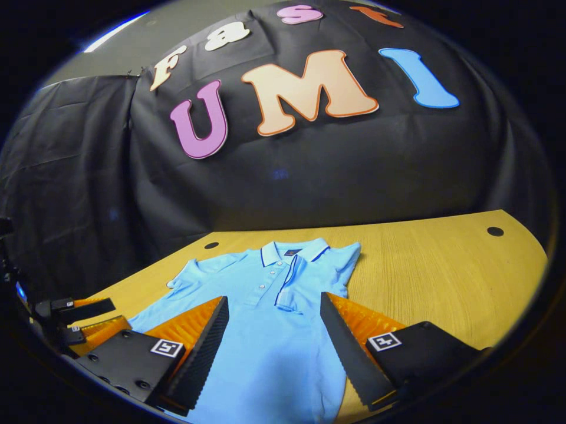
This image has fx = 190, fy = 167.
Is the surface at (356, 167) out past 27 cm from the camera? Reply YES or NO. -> YES
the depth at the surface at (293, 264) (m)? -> 0.359 m
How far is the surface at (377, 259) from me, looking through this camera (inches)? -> 12.9 in
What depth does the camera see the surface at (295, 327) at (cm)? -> 20.2 cm
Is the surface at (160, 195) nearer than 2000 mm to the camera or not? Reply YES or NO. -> YES
